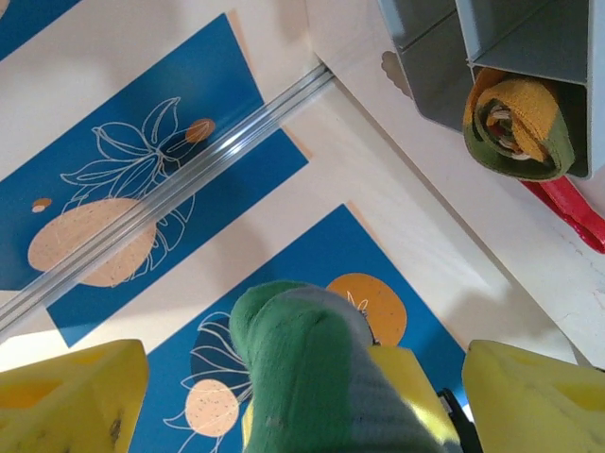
(1) Self-check: in my camera frame, up or down to aim at the rolled olive-and-orange sock at [519, 124]?
Solution: up
(2) Self-check: in my camera frame, up or down to aim at the grey plastic compartment tray at [425, 66]?
Solution: up
(3) The grey plastic compartment tray at [425, 66] sideways from the fingers: how far? Report lengths in cm. Round it.
Solution: 10 right
(4) How far left or right should I steer the arm to line up with the rolled olive-and-orange sock at [519, 124]? Report lengths in cm. Round it.
Solution: 11 right
(5) How far back from the lens is the rolled olive-and-orange sock at [519, 124]? Report lengths in cm. Round it. Just the number.
Solution: 20
